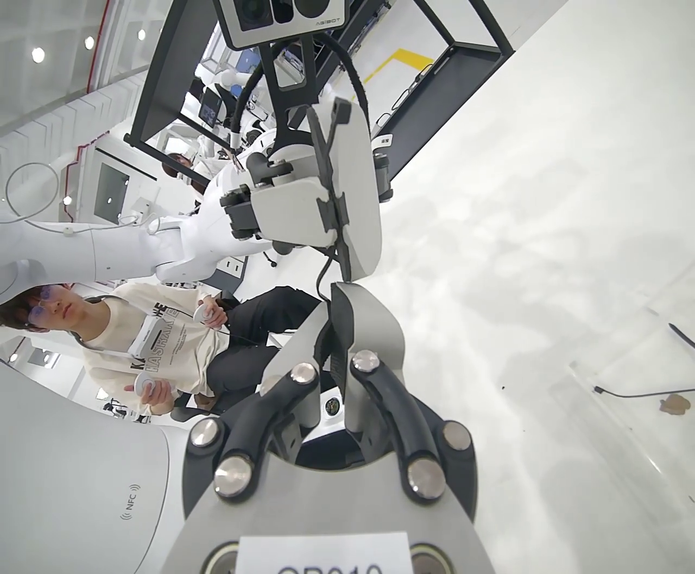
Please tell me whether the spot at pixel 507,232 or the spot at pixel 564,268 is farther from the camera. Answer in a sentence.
The spot at pixel 507,232 is the farther one.
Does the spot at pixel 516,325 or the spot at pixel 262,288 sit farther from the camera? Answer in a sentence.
I'd go with the spot at pixel 262,288.
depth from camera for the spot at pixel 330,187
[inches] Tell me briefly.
Estimated at 3.8 in.
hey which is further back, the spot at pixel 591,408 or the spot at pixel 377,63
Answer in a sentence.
The spot at pixel 377,63 is farther.
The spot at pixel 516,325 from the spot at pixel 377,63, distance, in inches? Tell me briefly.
110.3 in
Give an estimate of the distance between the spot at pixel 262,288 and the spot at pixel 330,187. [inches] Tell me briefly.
Roughly 79.8 in.
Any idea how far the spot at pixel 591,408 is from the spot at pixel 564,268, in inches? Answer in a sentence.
The distance is about 4.0 in.
